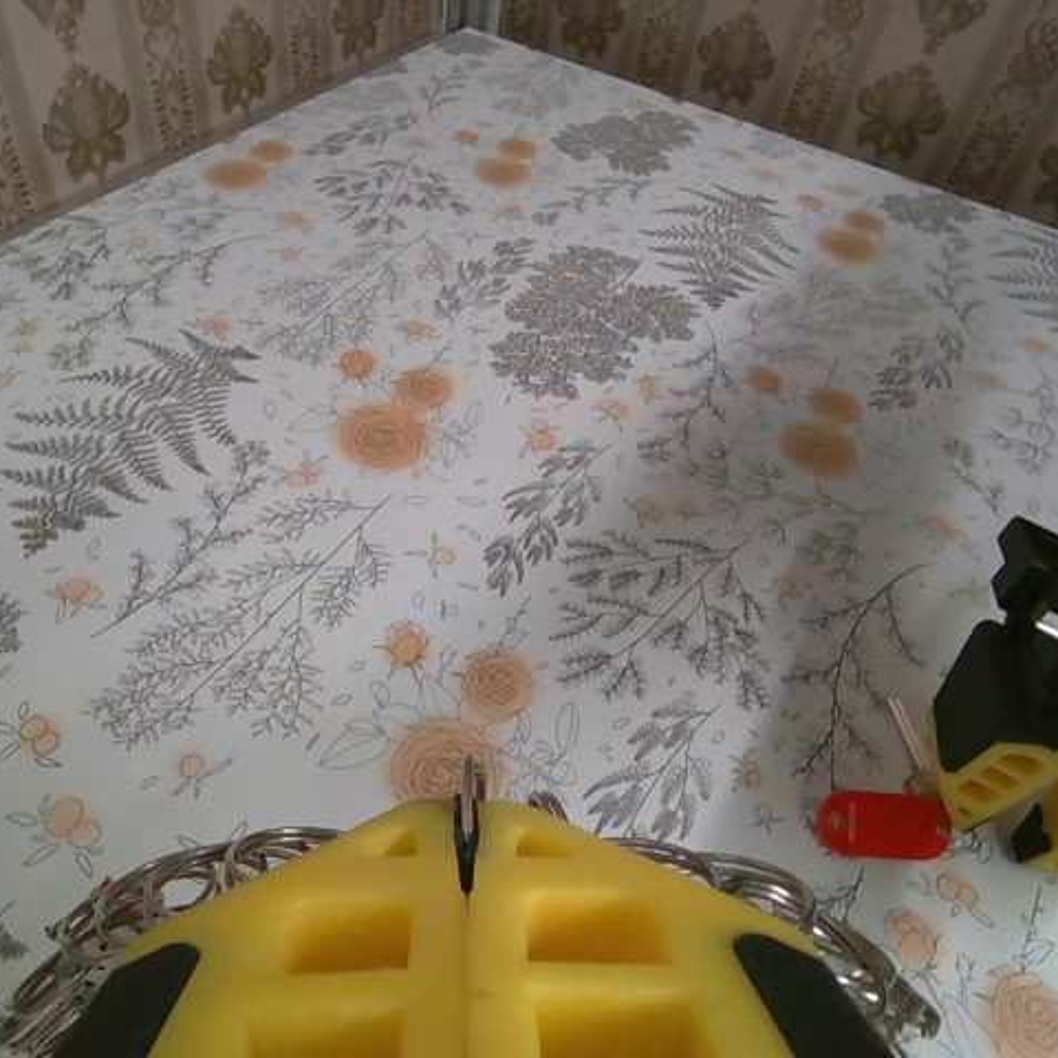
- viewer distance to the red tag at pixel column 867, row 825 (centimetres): 29.1
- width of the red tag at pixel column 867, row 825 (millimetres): 21
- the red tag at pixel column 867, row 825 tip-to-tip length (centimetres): 4.3
